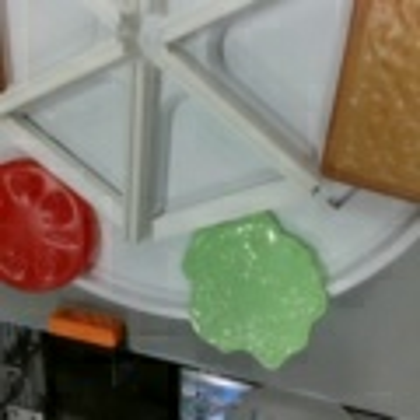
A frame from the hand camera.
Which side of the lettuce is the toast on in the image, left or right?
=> Right.
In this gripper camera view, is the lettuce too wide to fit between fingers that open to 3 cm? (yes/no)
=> Yes.
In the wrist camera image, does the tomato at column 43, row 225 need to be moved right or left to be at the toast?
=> Right.
